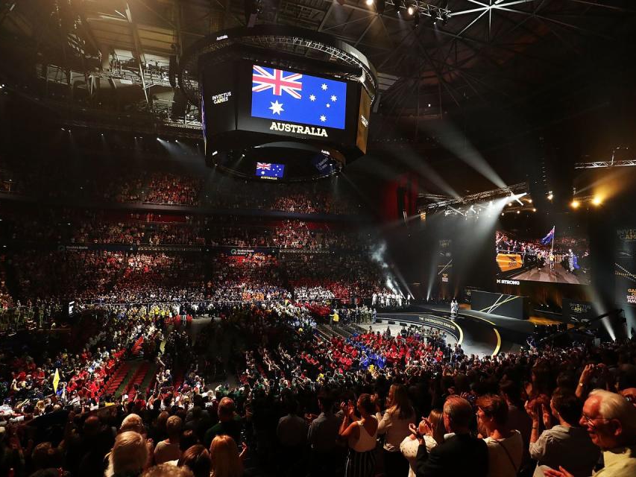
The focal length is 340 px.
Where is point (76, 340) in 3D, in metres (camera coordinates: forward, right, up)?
(14.35, -10.37, -4.39)

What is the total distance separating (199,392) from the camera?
947 cm

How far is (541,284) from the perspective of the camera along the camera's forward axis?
21689 millimetres

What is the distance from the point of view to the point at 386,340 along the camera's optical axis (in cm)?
1496

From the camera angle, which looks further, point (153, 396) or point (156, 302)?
point (156, 302)

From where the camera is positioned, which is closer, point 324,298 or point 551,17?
point 551,17

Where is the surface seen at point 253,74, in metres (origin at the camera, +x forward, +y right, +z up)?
(8.12, -1.57, 3.93)

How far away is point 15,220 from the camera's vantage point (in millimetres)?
23197

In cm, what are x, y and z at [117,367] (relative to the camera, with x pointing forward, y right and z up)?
(1328, -795, -509)

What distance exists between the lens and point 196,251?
2864cm

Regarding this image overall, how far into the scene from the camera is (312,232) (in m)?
33.5

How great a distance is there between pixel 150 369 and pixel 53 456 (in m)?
11.6

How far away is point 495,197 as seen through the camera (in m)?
21.3

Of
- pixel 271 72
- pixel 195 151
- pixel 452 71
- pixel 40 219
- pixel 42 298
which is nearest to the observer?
pixel 271 72

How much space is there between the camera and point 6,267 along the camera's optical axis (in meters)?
21.5

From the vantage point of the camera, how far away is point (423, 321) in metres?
21.9

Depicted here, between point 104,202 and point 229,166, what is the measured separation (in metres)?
20.1

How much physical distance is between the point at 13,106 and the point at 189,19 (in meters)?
18.6

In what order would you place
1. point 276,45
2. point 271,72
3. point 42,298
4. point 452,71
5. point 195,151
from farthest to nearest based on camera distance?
point 195,151, point 42,298, point 452,71, point 276,45, point 271,72

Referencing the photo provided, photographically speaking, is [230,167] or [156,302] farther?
[156,302]

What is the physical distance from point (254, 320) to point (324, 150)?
11150mm

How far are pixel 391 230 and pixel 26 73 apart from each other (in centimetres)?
2860

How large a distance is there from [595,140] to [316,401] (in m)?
17.0
